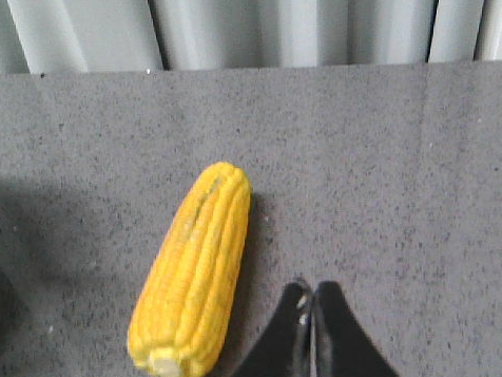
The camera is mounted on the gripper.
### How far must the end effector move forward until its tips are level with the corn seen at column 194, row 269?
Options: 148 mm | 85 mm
148 mm

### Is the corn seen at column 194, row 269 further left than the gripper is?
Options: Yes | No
Yes

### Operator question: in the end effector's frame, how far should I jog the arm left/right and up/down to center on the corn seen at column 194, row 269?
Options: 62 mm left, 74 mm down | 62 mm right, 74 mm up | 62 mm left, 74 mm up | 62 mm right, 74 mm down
62 mm left, 74 mm down

